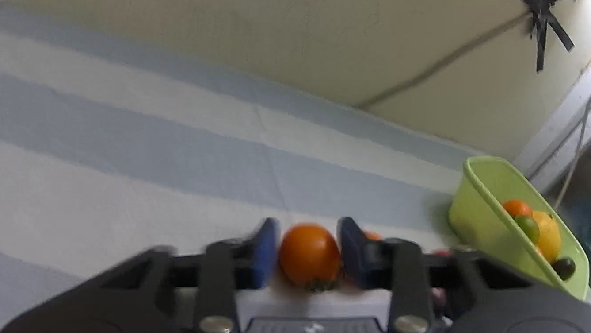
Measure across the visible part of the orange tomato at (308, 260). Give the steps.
Actual size ~ 3.3 cm
Edge pixels: (305, 222), (312, 292)
Size in pixels = sqrt((312 - 305)**2 + (292 - 222)**2) = 70 px
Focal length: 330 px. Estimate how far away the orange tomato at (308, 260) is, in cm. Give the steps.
Distance = focal length * actual size / size in pixels = 330 * 3.3 / 70 = 15.6 cm
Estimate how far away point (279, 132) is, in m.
0.260
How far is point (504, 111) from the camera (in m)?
0.491
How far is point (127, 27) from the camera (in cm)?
25.5
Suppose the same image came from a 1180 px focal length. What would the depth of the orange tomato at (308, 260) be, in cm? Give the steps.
Distance = focal length * actual size / size in pixels = 1180 * 3.3 / 70 = 55.6 cm
